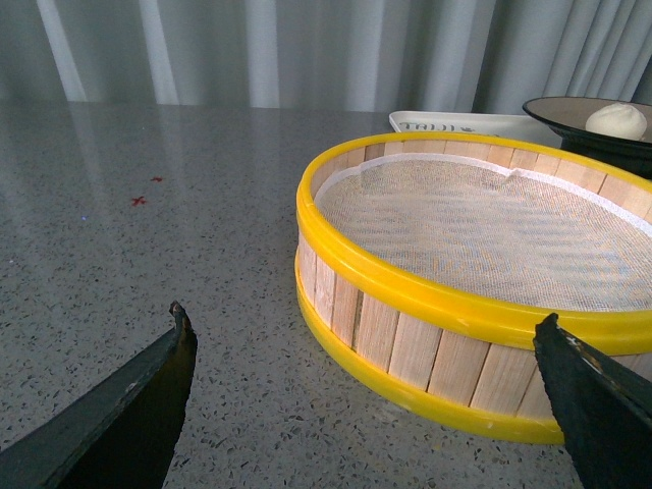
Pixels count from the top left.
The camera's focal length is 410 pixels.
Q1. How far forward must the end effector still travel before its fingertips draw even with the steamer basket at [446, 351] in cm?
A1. 4.1 centimetres

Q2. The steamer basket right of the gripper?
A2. yes

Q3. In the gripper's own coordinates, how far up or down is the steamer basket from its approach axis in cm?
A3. down: 4.5 centimetres

